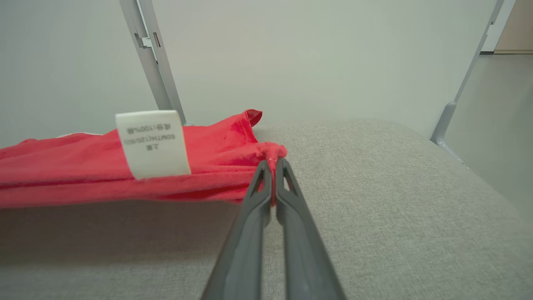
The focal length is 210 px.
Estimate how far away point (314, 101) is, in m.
0.679
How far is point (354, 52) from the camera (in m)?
0.603
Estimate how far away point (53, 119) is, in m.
0.637
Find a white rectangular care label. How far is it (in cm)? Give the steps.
Pixel: (152, 143)
Opposite edges: (123, 149), (184, 138)
Apparent span = sqrt((184 - 123)**2 + (149 - 138)**2) = 62 px
Actual span ~ 2.7 cm
Distance from the camera = focal length * actual span / apparent span = 210 * 2.7 / 62 = 9.1 cm
